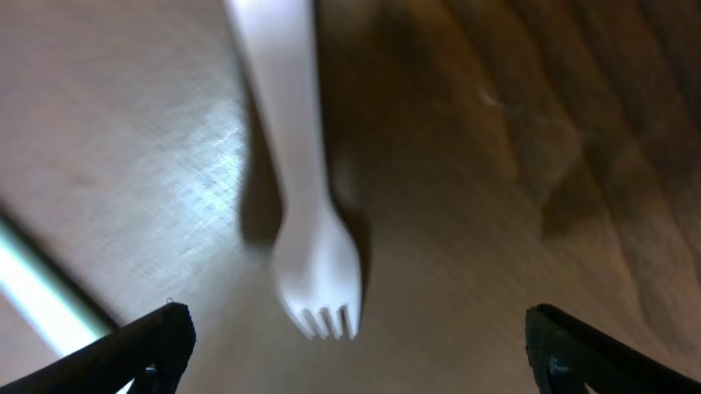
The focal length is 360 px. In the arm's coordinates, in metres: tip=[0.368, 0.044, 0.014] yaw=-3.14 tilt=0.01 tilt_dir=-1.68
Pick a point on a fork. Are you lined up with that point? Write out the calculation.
Fork: at (314, 251)
Going straight down, the gripper lands at: (350, 275)
Error right in the image ≈ -0.012 m
Error up in the image ≈ 0.008 m
Image right, in the arm's axes = (cos(yaw), sin(yaw)) = (cos(-3.14), sin(-3.14)) = (-1.000, -0.002)
Image up, in the arm's axes = (-sin(yaw), cos(yaw)) = (0.002, -1.000)
Move = error right × image right + error up × image up = -0.012 × (-1.000, -0.002) + 0.008 × (0.002, -1.000) = (0.012, -0.008) m
Goal = tip + move = (0.368, 0.044) + (0.012, -0.008) = (0.380, 0.036) m
Distance to move = √(0.012² + (-0.008)²) = 0.014 m
Lined up (within 0.02 m)? 0.014 < 0.02, so yes
